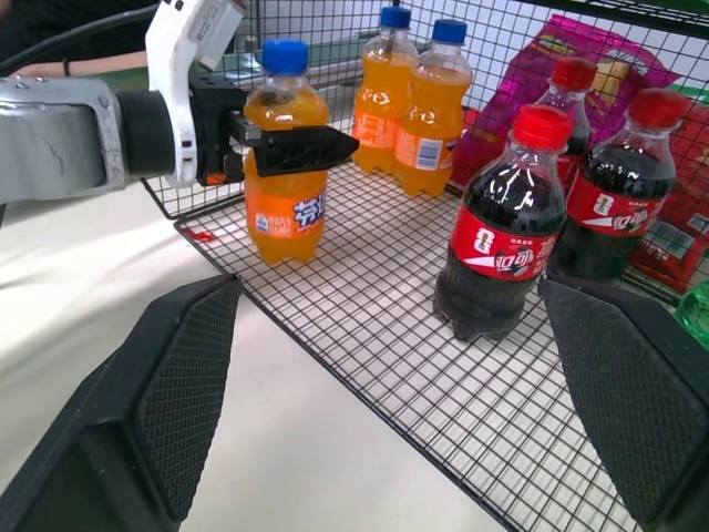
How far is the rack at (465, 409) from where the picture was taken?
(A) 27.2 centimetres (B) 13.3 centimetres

A

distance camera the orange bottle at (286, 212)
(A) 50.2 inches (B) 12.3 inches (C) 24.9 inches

B

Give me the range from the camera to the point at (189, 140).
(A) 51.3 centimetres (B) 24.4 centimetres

B

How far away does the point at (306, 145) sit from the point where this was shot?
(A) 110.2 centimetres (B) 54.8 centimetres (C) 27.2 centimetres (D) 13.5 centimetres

C

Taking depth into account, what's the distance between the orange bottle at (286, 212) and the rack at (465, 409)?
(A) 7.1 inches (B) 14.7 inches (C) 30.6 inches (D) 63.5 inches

A

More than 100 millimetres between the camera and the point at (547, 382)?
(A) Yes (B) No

A

